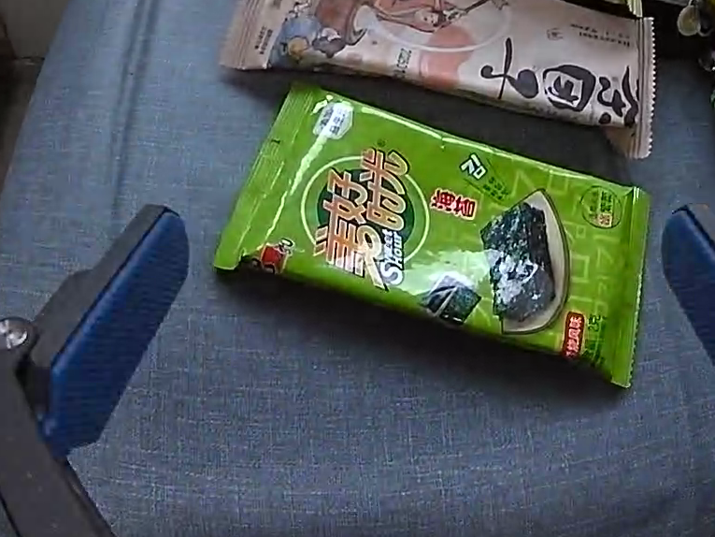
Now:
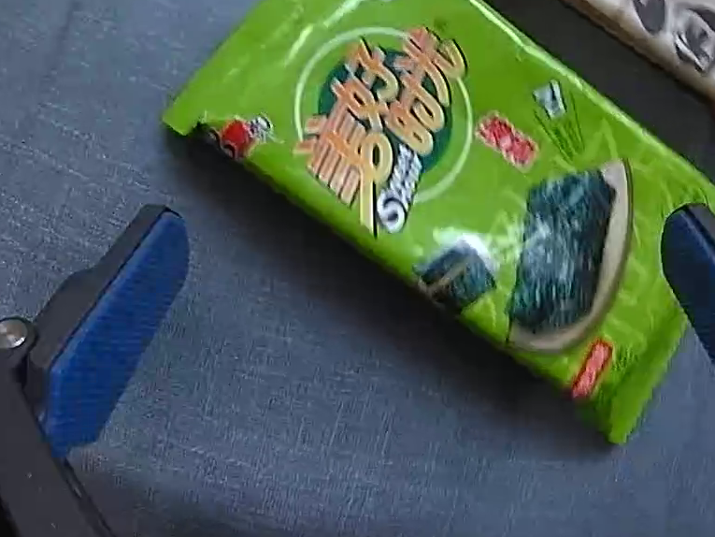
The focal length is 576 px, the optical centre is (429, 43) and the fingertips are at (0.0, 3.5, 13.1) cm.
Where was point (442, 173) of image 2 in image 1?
[417, 238]
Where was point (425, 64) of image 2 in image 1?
[380, 172]
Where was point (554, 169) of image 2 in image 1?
[493, 212]
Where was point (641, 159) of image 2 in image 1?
[553, 185]
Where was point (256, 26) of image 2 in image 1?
[256, 183]
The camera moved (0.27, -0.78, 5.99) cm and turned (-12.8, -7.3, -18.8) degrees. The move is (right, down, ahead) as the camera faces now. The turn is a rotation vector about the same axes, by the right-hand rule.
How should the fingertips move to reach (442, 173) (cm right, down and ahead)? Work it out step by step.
Match in image 1: (417, 238)
Lens distortion: too large to triangulate
Depth ≈ 12.8 cm
Right of the camera = (x − centre x) × depth / focal length = (442 − 429) × 12.8 / 576 = 0.3 cm
Down from the camera = (y − centre y) × depth / focal length = (173 − 43) × 12.8 / 576 = 2.9 cm
Offset = (right, down, depth) − fingertips = (0.3, 2.9, 12.8) − (0.0, 3.5, 13.1) = (0.3, -0.6, -0.3) cm
If I closed now, would that point be between the fingertips? yes
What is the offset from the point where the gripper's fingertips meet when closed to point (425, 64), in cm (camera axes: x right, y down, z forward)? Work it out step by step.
Match in image 1: (380, 172)
Lens distortion: too large to triangulate
Depth ≈ 13.9 cm
Right of the camera = (x − centre x) × depth / focal length = (425 − 429) × 13.9 / 576 = -0.1 cm
Down from the camera = (y − centre y) × depth / focal length = (64 − 43) × 13.9 / 576 = 0.5 cm
Offset = (right, down, depth) − fingertips = (-0.1, 0.5, 13.9) − (0.0, 3.5, 13.1) = (-0.1, -3.0, 0.8) cm
If I closed now, would that point be between the fingertips? no
